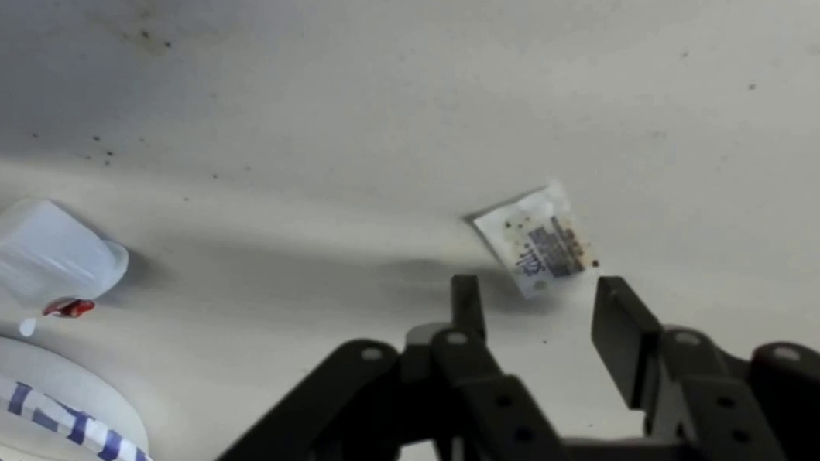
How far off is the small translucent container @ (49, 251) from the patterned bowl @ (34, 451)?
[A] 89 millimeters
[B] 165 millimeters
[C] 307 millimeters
B
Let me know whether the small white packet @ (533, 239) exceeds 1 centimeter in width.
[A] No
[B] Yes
B
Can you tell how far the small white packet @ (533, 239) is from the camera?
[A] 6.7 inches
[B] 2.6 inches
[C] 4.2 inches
A
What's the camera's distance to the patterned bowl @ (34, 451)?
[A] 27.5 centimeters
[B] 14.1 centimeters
A
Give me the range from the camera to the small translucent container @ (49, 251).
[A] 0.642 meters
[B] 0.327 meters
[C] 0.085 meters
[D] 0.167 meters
D
